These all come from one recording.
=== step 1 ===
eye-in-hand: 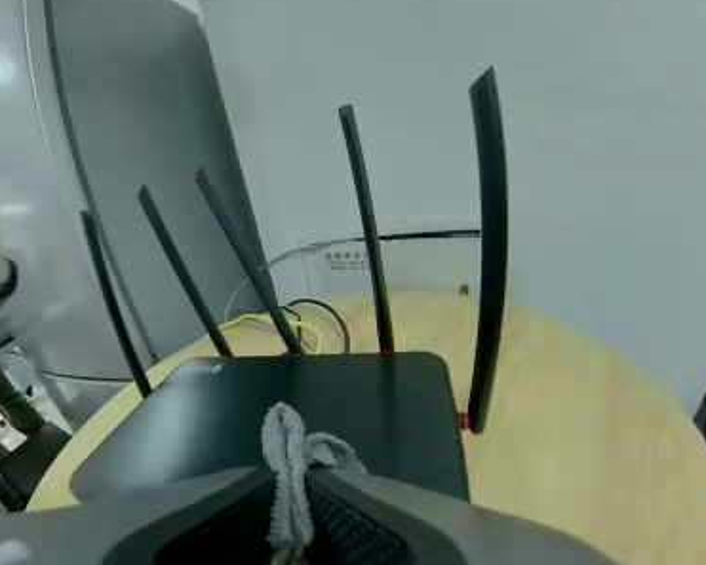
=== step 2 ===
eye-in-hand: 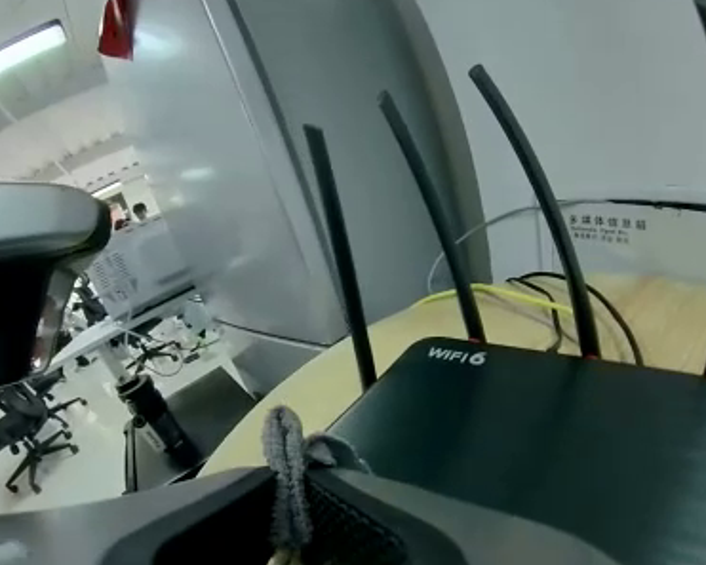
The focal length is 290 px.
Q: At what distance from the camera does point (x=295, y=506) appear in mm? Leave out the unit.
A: 80
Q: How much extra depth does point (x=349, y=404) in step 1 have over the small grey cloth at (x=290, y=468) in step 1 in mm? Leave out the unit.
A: 83
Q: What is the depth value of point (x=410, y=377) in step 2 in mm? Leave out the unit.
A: 180
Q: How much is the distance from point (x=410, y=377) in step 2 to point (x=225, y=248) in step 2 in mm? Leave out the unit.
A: 422
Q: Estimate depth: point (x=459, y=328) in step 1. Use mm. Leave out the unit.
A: 329
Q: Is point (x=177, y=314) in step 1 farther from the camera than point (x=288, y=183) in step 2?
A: Yes.
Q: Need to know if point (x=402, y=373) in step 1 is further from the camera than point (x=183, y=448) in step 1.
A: Yes.
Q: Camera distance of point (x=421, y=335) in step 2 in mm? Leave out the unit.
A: 309
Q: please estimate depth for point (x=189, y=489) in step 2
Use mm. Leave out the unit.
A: 63
